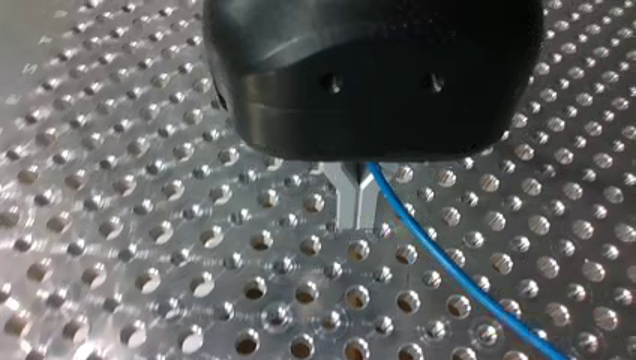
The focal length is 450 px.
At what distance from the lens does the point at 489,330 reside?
0.18m

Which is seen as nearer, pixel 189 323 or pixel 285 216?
pixel 189 323

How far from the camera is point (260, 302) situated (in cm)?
17.5

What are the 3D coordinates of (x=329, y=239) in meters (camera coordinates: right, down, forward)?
(0.003, 0.019, 0.191)

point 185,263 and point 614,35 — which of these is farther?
point 614,35

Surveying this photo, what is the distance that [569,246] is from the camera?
19.8 centimetres

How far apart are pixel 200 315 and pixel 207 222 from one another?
0.127 feet

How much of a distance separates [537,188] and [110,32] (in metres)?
0.23

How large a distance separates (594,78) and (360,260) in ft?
0.58

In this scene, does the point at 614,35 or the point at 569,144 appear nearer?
the point at 569,144

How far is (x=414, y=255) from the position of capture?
191mm

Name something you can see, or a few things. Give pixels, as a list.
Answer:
- blue cable (450, 273)

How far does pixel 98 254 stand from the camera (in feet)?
0.59

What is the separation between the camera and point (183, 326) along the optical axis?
16.8cm

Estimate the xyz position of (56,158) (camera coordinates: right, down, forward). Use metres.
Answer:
(-0.116, -0.016, 0.199)

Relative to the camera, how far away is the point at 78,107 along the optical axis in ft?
0.70

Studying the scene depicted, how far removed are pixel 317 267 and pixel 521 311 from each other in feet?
0.27

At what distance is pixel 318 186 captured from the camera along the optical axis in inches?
8.01
